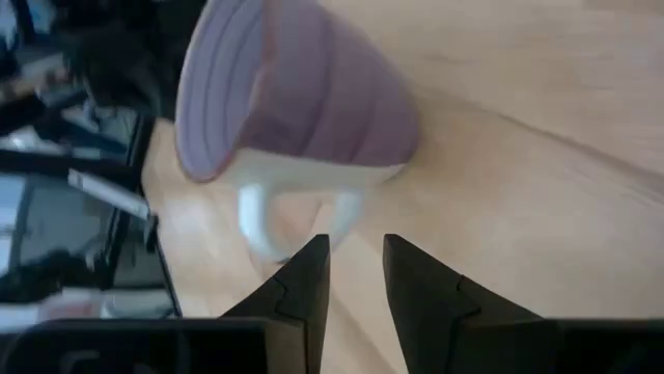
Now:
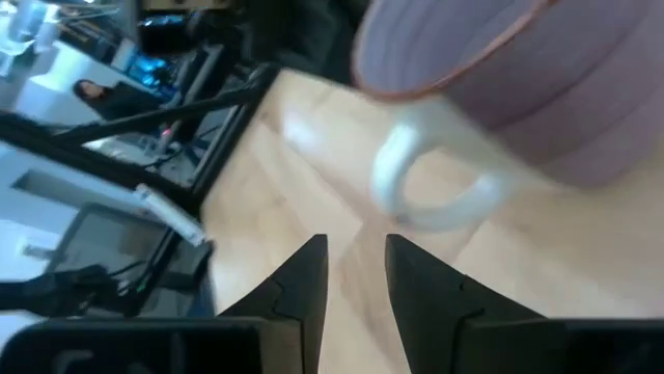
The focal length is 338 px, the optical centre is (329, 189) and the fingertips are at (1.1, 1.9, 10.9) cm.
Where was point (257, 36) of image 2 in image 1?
[95, 90]
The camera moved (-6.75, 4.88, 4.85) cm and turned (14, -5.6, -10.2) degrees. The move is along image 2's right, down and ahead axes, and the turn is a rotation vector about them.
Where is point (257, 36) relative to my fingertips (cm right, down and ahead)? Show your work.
Match in image 1: (95, 90)
Lens distortion: small
Without the rotation = (95, 90) rotated by (-14, 5.6, 10.2) degrees = (163, 145)
Shift in y = 145 − 36 = 109 px
Pixels from centre = 145 − 189 = -44 px
Depth = (focal length × move down − pixels from centre × move ahead) ÷ shift = (338 × 4.88 − (-44) × 4.85) ÷ 109 = (1649.44 − (-213.4)) ÷ 109 = 1862.84 ÷ 109 = 17.1 cm
Right of the camera = (x − centre x) × depth ÷ focal length = (257 − 329) × 17.1 ÷ 338 = -3.6 cm
Down from the camera = (y − centre y) × depth ÷ focal length = (36 − 189) × 17.1 ÷ 338 = -7.7 cm
From the fingertips = (right, down, depth) − fingertips = (-3.6, -7.7, 17.1) − (1.1, 1.9, 10.9) = (-4.7, -9.6, 6.2) cm
Between the fingers? no
